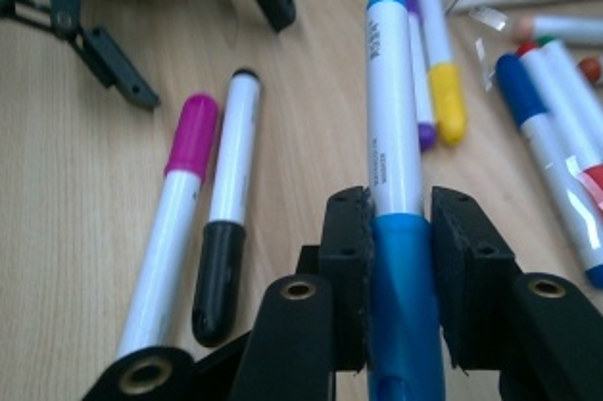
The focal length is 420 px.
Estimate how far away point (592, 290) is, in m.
0.185
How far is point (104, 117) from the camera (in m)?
0.205
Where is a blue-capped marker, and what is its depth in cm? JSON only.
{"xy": [584, 223], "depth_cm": 18.7}
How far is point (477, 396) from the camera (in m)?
0.160
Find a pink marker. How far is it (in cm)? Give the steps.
Position in the image: (185, 171)
Endpoints: (155, 224), (188, 233)
Apparent span = √((188 − 155)² + (233 − 224)²) = 34 px
True span ≈ 1.3 cm
Depth = focal length × true span / apparent span = 420 × 1.3 / 34 = 16.1 cm
